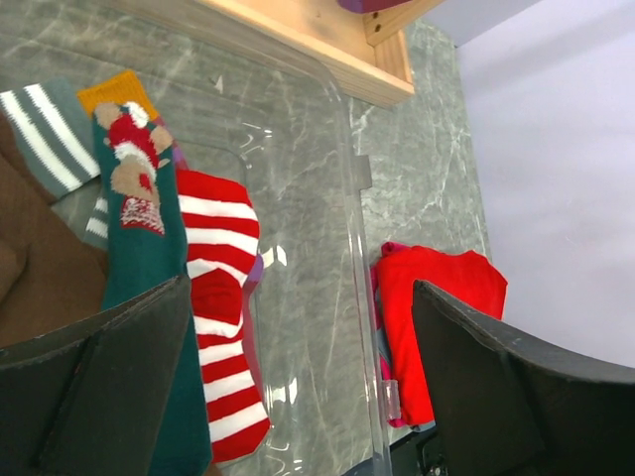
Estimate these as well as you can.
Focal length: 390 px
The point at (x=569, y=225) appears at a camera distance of 718 millimetres.
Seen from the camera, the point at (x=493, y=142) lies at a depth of 814 millimetres.
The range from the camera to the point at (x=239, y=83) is 411 millimetres.
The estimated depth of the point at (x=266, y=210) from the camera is 406 millimetres.
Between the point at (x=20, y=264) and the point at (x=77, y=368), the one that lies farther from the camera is the point at (x=20, y=264).
